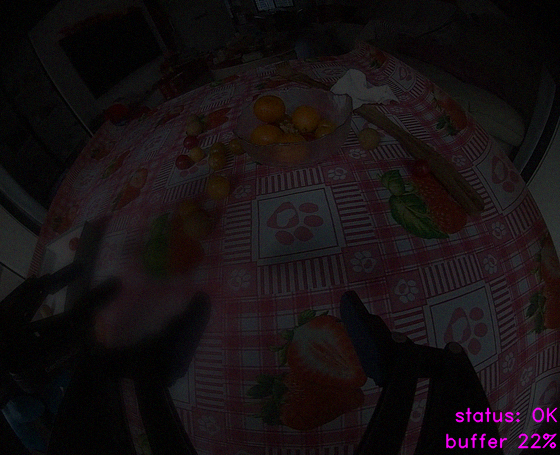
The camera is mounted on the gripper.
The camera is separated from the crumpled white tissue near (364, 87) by 22.0 centimeters.
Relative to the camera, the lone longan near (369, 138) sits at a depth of 19.1 centimeters.
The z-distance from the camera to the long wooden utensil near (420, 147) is 18.3 centimeters.
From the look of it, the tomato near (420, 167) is 16.3 centimeters from the camera.
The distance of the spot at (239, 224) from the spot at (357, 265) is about 10.8 centimeters.
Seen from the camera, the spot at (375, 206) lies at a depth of 17.2 centimeters.
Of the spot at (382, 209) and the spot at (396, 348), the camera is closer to the spot at (396, 348).
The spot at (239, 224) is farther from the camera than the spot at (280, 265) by 2.8 centimeters.
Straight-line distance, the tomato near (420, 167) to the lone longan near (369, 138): 6.2 centimeters.
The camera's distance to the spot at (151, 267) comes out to 19.7 centimeters.
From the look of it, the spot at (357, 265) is 15.3 centimeters from the camera.
